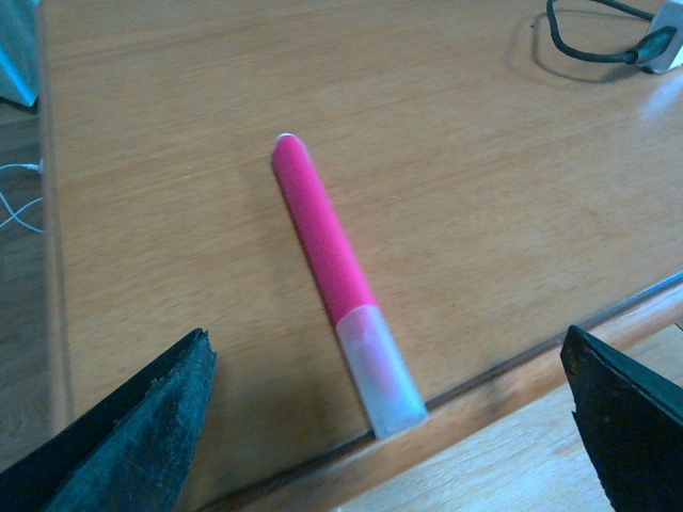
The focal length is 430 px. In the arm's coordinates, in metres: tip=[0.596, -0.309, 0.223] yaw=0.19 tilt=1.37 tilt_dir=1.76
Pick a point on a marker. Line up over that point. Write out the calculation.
Marker: pixel (390, 428)
Spot straight below the gripper: (374, 401)
Gap right in the picture ≈ 0.004 m
Gap up in the picture ≈ -0.006 m
Picture right, in the arm's axes = (cos(yaw), sin(yaw)) = (cos(0.19), sin(0.19)) = (0.982, 0.189)
Picture up, in the arm's axes = (-sin(yaw), cos(yaw)) = (-0.189, 0.982)
Move = gap right × picture right + gap up × picture up = 0.004 × (0.982, 0.189) + (-0.006) × (-0.189, 0.982) = (0.005, -0.005) m
Target = tip + move = (0.596, -0.309) + (0.005, -0.005) = (0.601, -0.314) m
Length of the move = √(0.005² + (-0.005)²) = 0.007 m
Lined up to begin with (within 0.02 m)? 0.007 < 0.02, so yes
